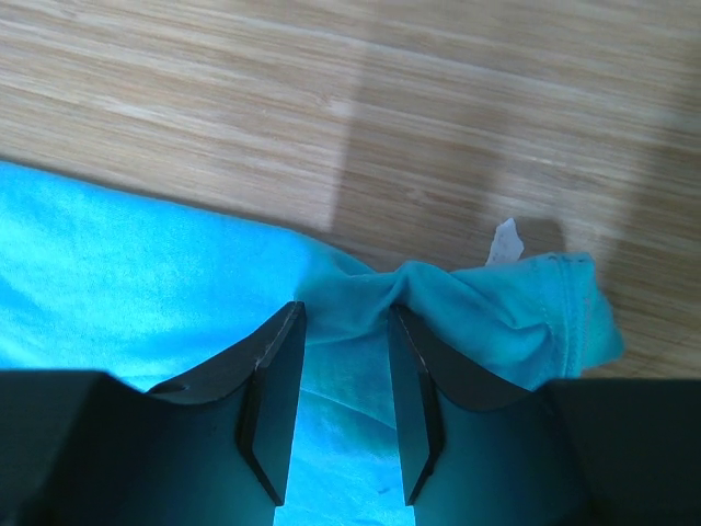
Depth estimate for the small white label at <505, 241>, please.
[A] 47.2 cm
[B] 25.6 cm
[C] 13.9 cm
C
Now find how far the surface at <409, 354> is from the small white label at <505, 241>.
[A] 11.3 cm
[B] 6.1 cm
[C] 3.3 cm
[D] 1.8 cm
B
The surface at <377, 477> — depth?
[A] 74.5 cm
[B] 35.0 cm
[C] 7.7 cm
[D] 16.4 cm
D
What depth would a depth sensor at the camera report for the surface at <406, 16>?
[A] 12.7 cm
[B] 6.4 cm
A
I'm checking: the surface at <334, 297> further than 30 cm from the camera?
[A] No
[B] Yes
A
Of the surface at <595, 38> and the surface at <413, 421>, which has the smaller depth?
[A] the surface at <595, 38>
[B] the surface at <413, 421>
B
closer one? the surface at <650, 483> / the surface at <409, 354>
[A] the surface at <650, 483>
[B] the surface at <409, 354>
A
